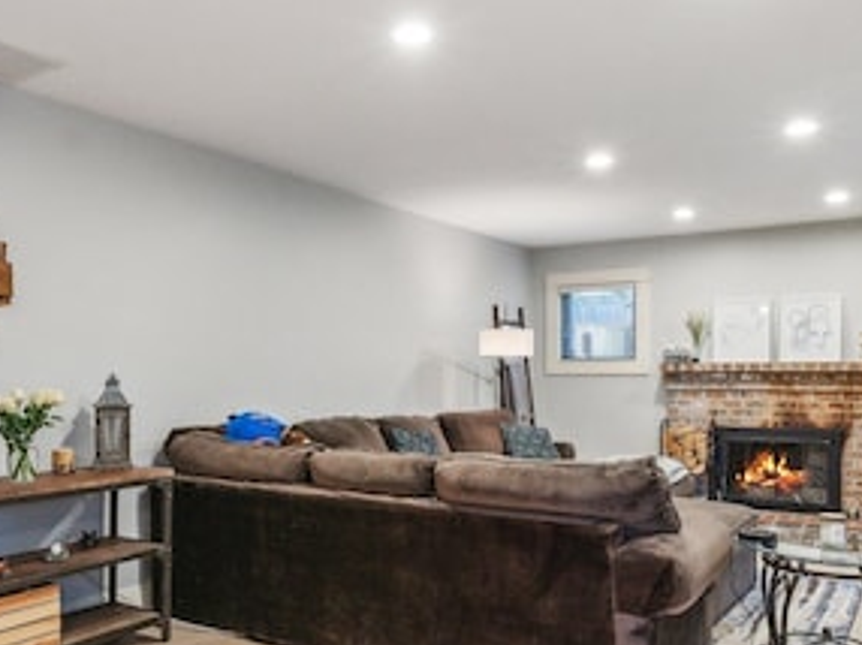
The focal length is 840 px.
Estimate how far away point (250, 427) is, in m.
4.734
